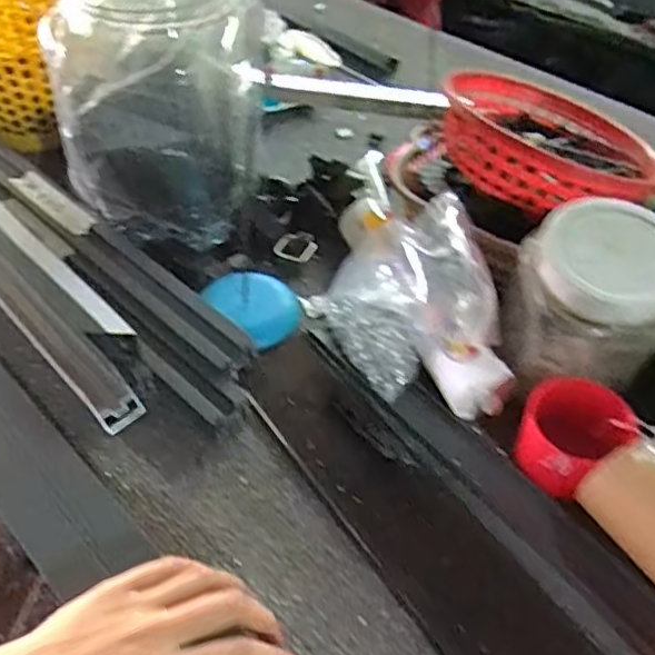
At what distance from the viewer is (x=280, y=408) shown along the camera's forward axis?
19.86 inches

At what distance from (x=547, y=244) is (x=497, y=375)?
10.0 cm

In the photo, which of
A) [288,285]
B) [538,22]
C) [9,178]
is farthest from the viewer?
[538,22]

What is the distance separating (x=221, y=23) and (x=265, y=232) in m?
0.19

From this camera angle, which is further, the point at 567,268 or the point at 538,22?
the point at 538,22

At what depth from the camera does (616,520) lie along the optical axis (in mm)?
408

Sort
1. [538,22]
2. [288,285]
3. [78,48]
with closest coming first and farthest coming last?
1. [78,48]
2. [288,285]
3. [538,22]

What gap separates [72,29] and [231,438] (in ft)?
1.09

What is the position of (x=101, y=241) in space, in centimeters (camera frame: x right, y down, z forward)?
(-19.7, -7.5, 58.6)

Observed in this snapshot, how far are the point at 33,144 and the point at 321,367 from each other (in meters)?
0.42

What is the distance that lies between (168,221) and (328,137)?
241 millimetres

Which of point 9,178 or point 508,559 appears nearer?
point 508,559

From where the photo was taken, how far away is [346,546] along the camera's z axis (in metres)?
0.44

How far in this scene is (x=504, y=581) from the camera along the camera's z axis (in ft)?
1.38

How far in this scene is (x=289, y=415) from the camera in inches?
19.73

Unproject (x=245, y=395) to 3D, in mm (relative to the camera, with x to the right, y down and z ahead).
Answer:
(-61, 50, 501)

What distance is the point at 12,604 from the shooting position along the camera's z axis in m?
0.41

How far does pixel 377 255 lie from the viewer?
0.52 metres

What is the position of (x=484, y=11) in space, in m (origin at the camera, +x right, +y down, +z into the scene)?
(0.284, -0.574, 1.252)

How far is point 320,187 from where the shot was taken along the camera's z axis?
650 mm

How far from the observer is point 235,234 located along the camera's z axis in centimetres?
62.4

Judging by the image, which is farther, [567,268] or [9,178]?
[9,178]

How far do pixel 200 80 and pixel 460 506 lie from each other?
363mm
